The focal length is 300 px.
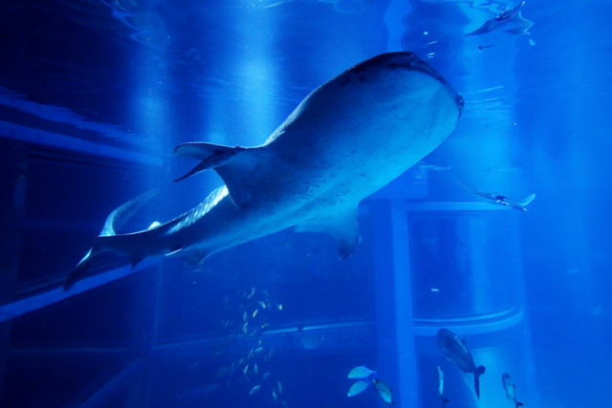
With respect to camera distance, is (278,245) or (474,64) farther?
(278,245)

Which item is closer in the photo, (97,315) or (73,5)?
(73,5)

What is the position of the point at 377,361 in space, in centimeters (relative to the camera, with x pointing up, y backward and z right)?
(-545, -1041, 246)

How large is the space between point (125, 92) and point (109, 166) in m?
2.32

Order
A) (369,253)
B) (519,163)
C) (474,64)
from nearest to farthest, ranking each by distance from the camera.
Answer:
(474,64)
(369,253)
(519,163)

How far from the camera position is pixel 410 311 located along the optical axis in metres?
10.1

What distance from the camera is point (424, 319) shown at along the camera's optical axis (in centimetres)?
1085

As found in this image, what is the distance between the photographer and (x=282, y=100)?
1095 cm

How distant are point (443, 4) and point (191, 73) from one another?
6.66 m

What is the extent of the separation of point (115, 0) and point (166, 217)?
45.9ft

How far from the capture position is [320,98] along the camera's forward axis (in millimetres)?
1871

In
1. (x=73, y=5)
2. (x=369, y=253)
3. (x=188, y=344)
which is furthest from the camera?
(x=369, y=253)

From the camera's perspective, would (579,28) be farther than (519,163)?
No

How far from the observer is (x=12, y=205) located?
4.94 m

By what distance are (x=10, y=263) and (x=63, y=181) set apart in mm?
3033

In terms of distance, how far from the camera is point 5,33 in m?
5.72

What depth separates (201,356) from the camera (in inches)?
413

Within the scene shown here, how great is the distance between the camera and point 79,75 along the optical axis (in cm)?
776

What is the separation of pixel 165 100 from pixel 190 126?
10.1 ft

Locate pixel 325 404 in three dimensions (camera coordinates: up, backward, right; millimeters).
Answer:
(-6600, -9906, 644)

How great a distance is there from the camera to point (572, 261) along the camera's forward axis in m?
42.4

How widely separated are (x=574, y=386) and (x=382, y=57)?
3401 cm

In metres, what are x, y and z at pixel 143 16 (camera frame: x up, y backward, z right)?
(3.84, -6.18, -3.32)
